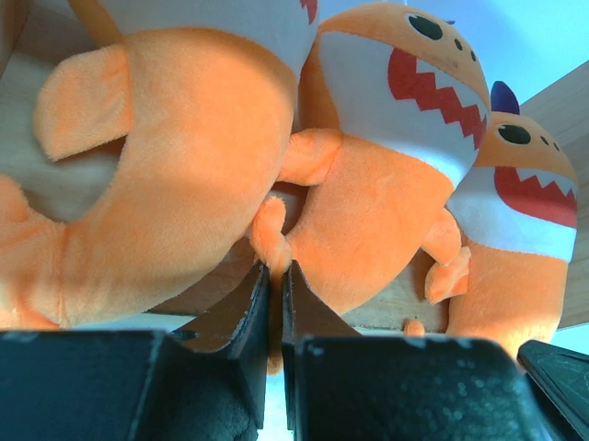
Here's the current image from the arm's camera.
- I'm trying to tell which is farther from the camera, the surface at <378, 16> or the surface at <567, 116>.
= surface at <567, 116>
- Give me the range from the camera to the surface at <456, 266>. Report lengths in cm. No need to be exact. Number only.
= 23
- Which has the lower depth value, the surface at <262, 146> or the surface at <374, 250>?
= surface at <262, 146>
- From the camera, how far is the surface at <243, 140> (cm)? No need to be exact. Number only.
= 12
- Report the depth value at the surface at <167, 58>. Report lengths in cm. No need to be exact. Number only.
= 12
